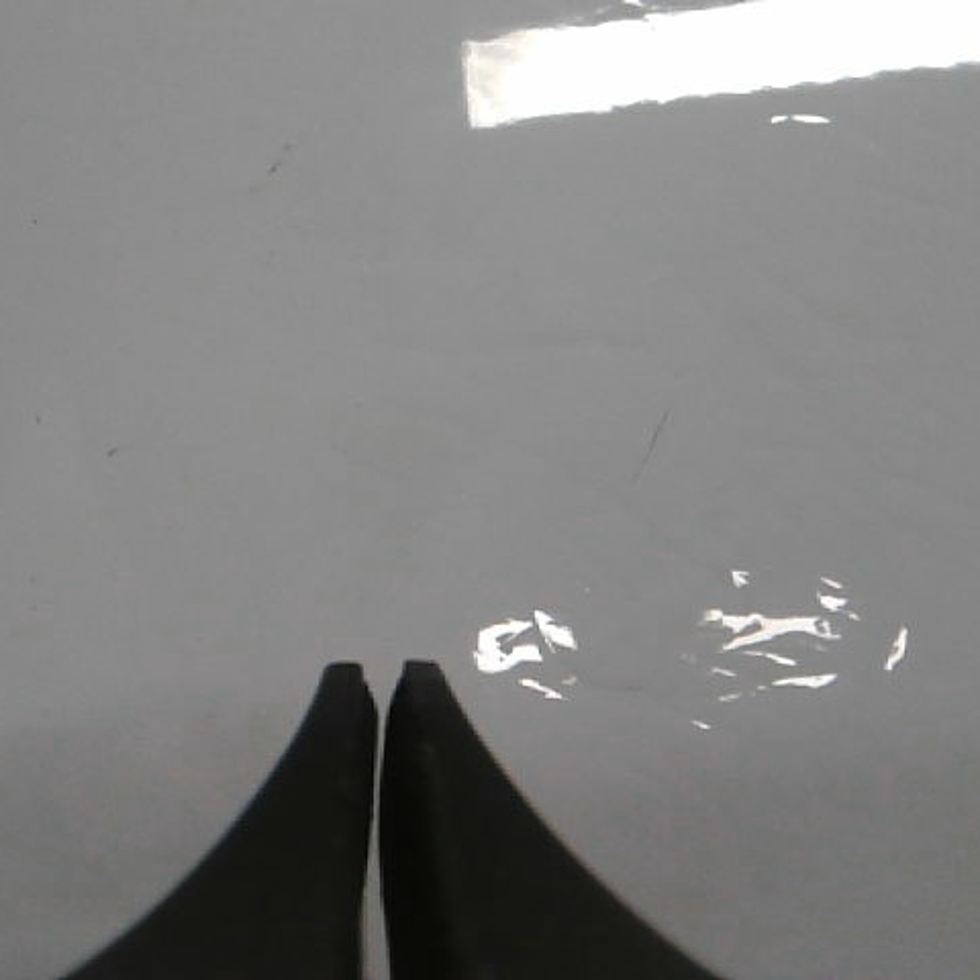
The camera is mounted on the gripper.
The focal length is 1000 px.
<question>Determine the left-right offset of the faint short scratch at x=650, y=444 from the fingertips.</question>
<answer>5.6 cm to the right, more or less.</answer>
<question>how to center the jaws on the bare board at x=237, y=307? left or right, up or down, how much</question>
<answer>You'd go 2.9 cm to the left and 2.5 cm up.</answer>
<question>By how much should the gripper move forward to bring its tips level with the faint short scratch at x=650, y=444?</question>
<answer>Around 9.3 cm forward.</answer>
